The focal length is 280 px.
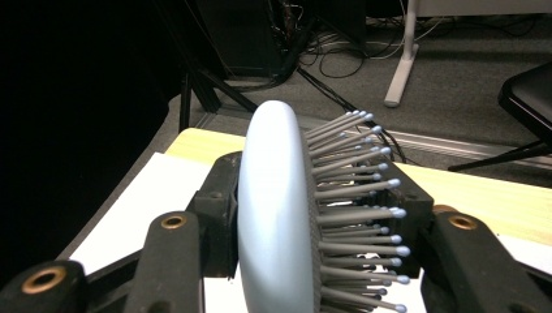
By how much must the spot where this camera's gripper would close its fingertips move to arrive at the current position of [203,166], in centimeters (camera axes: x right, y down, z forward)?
(-14.7, 1.4, 43.4)

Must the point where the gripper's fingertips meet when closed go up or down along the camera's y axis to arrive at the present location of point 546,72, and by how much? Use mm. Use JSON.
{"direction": "up", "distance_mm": 230}

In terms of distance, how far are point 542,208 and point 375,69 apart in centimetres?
136.2

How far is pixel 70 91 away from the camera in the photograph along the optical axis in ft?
3.433

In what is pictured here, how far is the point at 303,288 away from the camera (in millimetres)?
67

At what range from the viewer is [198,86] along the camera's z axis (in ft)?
5.199

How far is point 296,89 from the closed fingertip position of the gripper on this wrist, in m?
1.621

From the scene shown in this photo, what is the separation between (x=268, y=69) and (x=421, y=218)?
1711 mm

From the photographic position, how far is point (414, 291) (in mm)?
327

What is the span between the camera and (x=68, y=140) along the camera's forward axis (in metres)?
1.062

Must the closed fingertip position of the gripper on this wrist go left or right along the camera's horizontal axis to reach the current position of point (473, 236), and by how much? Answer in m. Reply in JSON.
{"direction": "right", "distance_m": 0.037}

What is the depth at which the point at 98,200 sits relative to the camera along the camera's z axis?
1235 millimetres

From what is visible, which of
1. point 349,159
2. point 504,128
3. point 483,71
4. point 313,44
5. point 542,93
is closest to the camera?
point 349,159

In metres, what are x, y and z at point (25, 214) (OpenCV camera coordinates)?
(-0.849, 0.199, 0.954)

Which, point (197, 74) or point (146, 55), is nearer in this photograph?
point (146, 55)

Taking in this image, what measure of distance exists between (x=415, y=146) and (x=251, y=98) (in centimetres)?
96.1

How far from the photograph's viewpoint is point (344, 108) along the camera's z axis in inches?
58.14

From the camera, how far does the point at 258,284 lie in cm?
6.8

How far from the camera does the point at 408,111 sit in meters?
1.351

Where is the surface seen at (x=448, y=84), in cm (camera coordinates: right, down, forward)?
(85.8, -35.4, 139.3)

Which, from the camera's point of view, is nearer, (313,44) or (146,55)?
(146,55)

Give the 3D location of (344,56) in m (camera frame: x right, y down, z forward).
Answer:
(0.427, -0.611, 1.747)

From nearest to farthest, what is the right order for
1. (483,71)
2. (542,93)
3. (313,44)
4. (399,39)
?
(542,93)
(483,71)
(399,39)
(313,44)

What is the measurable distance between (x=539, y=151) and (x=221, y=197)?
0.995 m

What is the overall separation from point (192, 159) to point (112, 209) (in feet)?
0.570

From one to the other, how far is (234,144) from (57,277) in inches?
21.27

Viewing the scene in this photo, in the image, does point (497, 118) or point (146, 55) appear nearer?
point (497, 118)
